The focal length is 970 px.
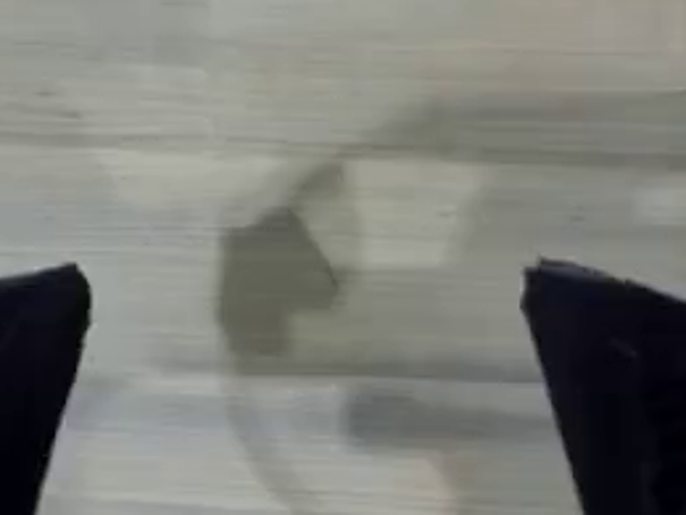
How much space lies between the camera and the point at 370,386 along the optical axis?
0.393 metres

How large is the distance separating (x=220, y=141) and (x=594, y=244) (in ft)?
0.507

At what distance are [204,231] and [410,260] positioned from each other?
0.275ft

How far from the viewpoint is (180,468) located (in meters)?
0.398

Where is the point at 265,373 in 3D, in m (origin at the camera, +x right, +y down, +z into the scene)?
(-0.032, 0.047, 0.394)

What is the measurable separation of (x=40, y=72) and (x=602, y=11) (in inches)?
8.88

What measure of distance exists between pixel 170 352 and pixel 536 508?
6.33 inches

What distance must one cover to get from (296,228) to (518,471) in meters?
0.132

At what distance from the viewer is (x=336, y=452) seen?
15.59 inches

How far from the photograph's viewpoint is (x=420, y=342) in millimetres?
391

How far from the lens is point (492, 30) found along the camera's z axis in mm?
381

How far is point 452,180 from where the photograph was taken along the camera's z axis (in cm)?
38.6

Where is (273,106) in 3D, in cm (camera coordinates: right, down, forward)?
(-2.8, -6.1, 38.5)

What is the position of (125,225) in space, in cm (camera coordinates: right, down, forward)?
(-8.9, -1.3, 39.0)

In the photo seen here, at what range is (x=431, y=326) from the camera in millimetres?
391

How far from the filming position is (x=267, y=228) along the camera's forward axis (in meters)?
0.389

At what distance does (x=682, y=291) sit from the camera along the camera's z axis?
0.388 metres

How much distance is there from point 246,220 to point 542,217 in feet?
0.386
